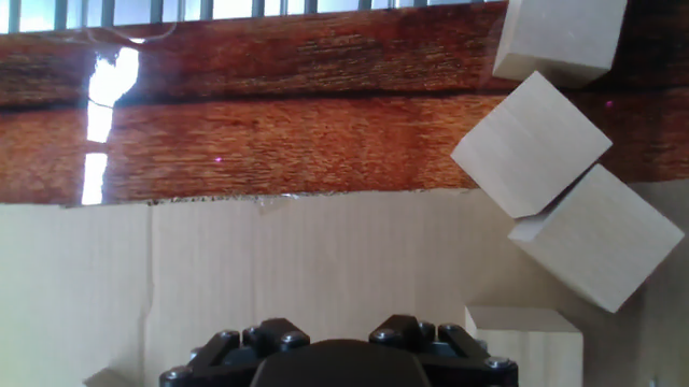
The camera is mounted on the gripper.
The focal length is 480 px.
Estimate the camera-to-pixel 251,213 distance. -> 14.1 inches.
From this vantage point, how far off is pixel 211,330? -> 14.1 inches.
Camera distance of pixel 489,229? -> 13.3 inches.
